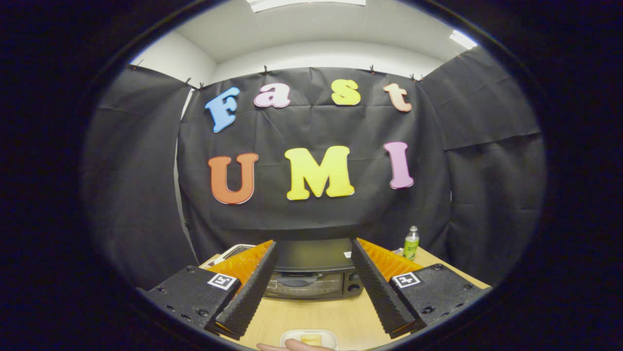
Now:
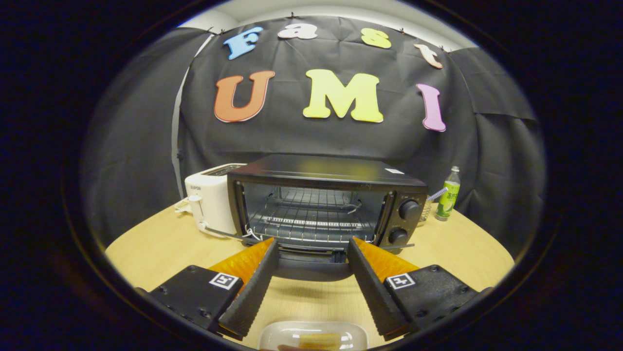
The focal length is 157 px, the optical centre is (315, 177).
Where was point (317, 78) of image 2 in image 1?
[294, 160]
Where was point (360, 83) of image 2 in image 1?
[333, 158]
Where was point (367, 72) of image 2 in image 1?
[338, 143]
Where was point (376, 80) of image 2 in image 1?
[347, 150]
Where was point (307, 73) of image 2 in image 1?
[286, 154]
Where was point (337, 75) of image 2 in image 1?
[311, 153]
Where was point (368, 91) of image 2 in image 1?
[340, 166]
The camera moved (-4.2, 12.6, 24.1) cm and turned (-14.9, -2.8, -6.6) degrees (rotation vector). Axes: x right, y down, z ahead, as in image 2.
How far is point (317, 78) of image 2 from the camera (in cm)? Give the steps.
Same point in image 1: (294, 160)
Lens distortion: too large to triangulate
Depth: about 53.6 cm
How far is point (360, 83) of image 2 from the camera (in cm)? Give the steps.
Same point in image 1: (333, 158)
Lens distortion: too large to triangulate
Depth: about 53.8 cm
